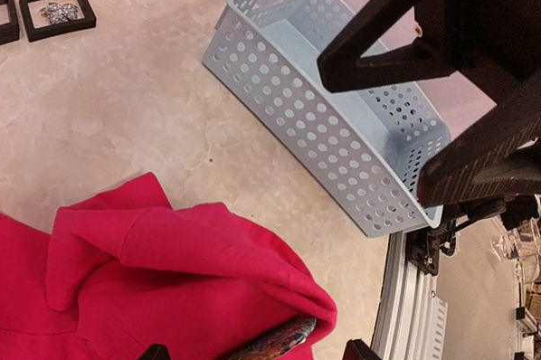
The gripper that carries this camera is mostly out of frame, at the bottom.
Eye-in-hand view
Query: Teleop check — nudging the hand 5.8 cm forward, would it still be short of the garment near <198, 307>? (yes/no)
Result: No
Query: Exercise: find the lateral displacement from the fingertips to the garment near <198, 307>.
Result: Left by 23 mm
